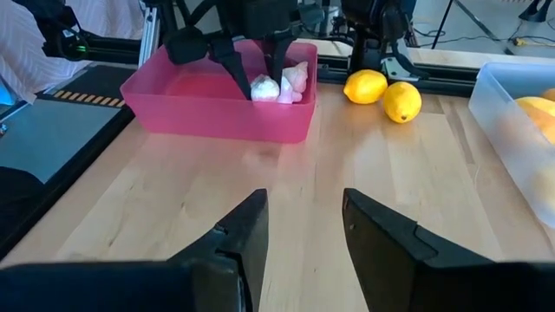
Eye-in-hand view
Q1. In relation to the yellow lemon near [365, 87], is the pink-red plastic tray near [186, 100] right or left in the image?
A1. Left.

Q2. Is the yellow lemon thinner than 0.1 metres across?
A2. Yes.

